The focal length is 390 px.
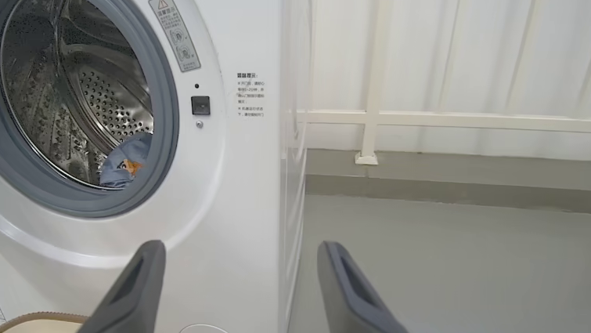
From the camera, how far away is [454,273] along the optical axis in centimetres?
87.9

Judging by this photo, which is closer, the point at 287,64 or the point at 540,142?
the point at 287,64

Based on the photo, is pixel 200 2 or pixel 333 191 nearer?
pixel 200 2

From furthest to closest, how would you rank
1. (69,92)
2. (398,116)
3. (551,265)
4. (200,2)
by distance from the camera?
1. (398,116)
2. (551,265)
3. (69,92)
4. (200,2)

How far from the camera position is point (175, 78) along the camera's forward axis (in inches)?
16.01

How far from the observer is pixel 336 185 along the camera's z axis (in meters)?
1.17

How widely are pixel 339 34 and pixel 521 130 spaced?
1.871 feet

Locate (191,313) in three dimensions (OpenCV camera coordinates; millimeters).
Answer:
(-147, 209, 520)

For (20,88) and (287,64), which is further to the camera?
(20,88)

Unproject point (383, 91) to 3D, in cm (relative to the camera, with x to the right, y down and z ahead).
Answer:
(24.5, -21.7, 118.7)

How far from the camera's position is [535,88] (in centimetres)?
117.3

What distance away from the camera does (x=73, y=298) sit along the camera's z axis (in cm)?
53.8

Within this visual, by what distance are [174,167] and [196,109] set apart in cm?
8.2

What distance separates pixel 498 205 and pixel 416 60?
46.2cm

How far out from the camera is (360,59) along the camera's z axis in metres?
1.14

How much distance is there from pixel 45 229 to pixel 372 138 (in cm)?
91.8

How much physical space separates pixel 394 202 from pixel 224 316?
770 mm

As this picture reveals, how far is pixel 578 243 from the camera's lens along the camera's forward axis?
39.61 inches

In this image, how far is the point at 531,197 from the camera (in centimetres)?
115.6

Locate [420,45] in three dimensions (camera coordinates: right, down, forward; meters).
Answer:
(0.333, -0.331, 1.140)

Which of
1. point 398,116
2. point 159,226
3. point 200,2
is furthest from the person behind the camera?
point 398,116

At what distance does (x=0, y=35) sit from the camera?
0.45 metres

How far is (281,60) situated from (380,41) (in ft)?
2.54
